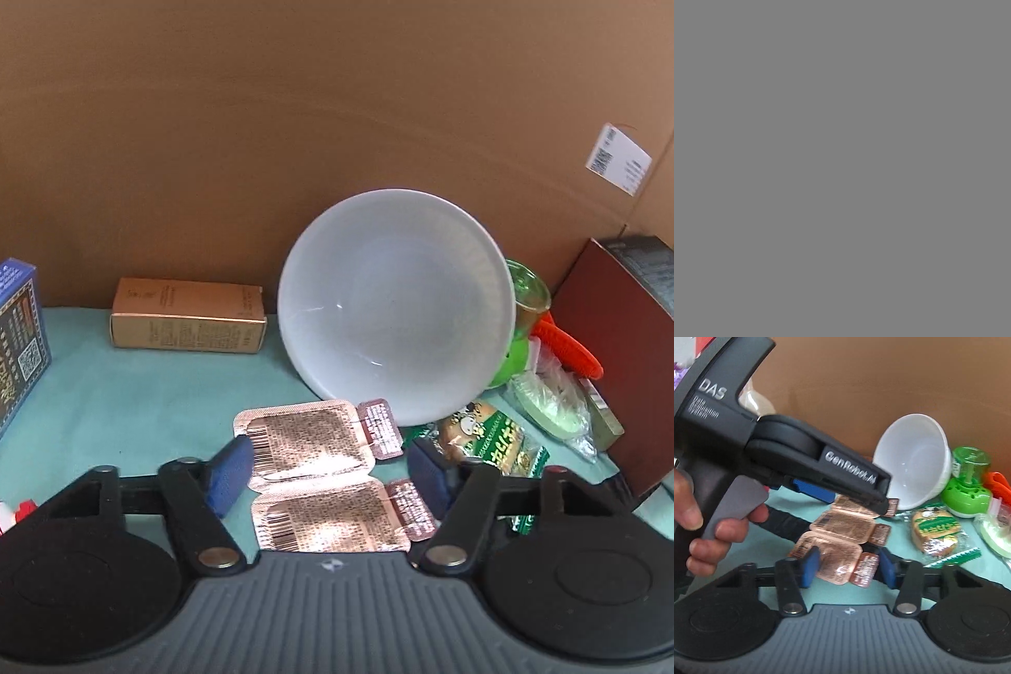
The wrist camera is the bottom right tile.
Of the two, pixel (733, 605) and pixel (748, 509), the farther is pixel (748, 509).
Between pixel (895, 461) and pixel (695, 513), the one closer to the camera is pixel (695, 513).
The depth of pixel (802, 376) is 249mm.
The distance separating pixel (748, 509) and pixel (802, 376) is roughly 248mm.
